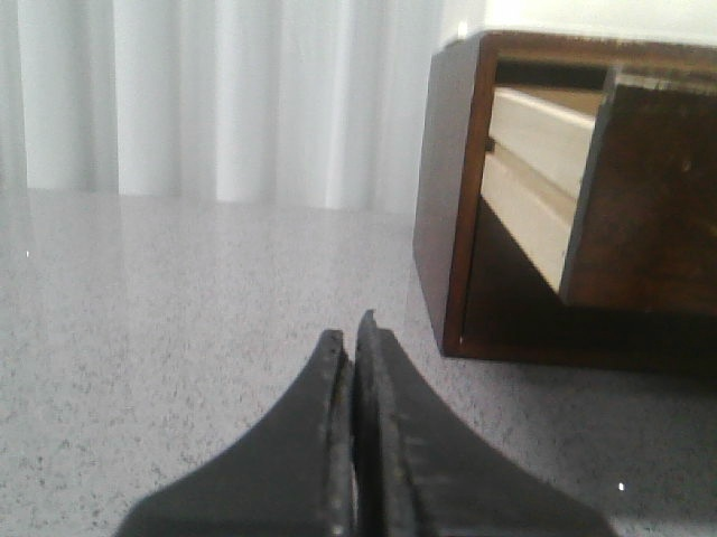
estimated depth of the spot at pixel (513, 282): 36.3 centimeters
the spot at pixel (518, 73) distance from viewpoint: 32.8 centimeters
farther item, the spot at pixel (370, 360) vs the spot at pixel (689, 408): The spot at pixel (689, 408)
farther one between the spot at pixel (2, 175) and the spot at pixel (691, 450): The spot at pixel (2, 175)
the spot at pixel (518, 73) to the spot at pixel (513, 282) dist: 13.2 centimeters
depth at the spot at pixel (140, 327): 39.7 centimeters
